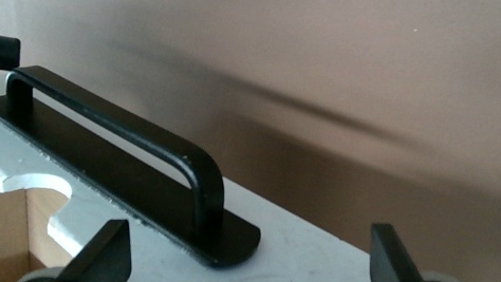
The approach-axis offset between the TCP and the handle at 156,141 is 1.4 centimetres.
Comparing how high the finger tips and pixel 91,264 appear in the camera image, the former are higher.
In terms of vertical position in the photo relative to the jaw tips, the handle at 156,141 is further up.
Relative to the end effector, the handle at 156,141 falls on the left.
